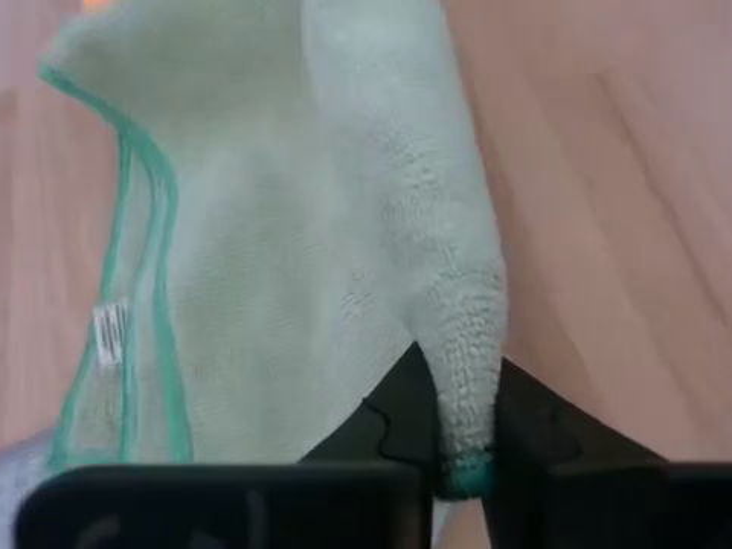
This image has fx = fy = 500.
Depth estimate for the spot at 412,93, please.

About 12.6 cm from the camera.

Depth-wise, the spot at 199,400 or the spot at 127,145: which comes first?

The spot at 199,400 is closer.

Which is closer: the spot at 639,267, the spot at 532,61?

the spot at 639,267

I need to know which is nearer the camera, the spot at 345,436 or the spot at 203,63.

The spot at 345,436 is closest.

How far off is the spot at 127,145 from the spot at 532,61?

~18.2 cm

